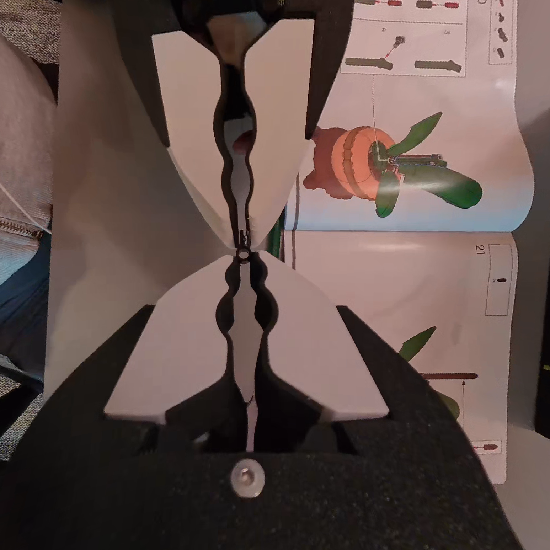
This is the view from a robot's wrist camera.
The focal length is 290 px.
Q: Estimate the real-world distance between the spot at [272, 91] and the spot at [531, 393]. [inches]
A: approximately 11.4 inches
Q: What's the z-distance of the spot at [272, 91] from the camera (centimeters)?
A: approximately 11.8 centimeters
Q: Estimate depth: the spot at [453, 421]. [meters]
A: approximately 0.065 meters
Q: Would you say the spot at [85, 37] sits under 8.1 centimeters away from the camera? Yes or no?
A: no
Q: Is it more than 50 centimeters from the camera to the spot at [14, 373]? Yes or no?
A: no
